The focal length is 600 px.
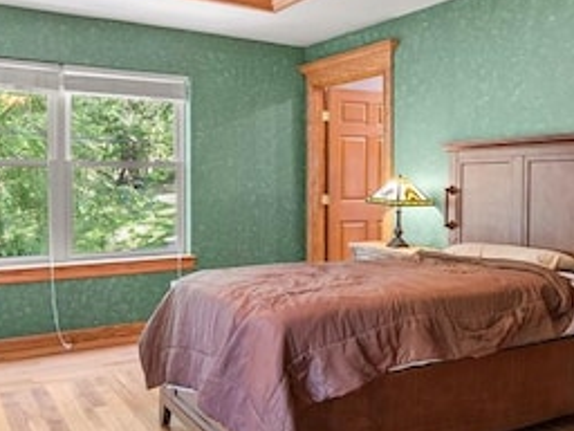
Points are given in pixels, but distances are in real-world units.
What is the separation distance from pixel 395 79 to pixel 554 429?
251 centimetres

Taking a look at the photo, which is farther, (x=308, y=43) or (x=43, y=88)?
(x=308, y=43)

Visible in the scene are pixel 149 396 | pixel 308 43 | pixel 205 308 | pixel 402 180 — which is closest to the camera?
pixel 205 308

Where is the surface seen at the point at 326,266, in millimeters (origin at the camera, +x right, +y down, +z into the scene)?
(203, 265, 3347)

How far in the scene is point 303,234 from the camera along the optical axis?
5431 millimetres

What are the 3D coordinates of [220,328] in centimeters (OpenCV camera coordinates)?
(-27, 44, 240)

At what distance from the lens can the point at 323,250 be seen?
5.38 m

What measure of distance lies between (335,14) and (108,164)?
2.01 metres

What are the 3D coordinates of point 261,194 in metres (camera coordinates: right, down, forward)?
(-0.24, -0.20, 5.18)

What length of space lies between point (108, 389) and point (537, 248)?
2560mm

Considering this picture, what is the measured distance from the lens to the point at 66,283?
14.2 feet

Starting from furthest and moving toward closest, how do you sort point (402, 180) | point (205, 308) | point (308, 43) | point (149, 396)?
point (308, 43) → point (402, 180) → point (149, 396) → point (205, 308)

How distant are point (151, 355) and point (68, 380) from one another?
1.10 meters

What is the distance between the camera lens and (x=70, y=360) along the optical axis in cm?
405

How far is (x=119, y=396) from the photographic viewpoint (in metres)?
3.40

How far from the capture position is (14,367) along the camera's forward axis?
3892 mm

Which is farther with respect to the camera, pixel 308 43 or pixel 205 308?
pixel 308 43

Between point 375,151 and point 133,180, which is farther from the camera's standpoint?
point 375,151

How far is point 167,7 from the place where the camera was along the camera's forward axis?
407 cm

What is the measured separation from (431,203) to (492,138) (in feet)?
2.01

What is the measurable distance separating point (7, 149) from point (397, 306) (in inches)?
120

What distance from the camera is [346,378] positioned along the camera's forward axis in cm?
220

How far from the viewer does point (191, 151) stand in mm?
4777
